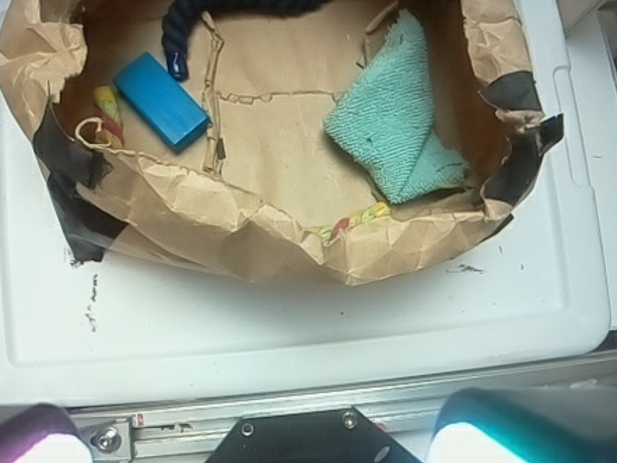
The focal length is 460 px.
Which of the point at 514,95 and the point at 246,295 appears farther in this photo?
the point at 246,295

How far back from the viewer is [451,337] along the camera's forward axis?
0.305 m

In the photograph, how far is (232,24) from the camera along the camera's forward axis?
31.7 cm

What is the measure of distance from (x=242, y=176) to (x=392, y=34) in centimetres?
12.9

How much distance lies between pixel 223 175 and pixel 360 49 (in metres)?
0.126

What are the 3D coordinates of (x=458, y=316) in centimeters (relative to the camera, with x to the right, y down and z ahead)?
(9.7, 5.5, 30.8)

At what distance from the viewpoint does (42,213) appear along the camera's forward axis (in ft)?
0.949

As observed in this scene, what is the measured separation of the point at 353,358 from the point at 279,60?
7.98 inches

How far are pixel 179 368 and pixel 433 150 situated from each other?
209 millimetres

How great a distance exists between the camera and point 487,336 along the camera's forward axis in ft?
1.011

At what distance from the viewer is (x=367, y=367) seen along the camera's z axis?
0.297 meters

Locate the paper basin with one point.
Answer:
[238, 213]

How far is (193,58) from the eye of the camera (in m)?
0.311

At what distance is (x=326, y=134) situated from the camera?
31.1cm

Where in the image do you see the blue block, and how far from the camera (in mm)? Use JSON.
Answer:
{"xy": [160, 101], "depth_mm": 290}

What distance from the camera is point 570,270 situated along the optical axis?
319mm

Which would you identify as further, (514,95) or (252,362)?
(252,362)

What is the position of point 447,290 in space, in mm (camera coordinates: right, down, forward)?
(90, 38, 310)

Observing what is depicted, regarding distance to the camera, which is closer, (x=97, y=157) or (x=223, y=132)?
(x=97, y=157)
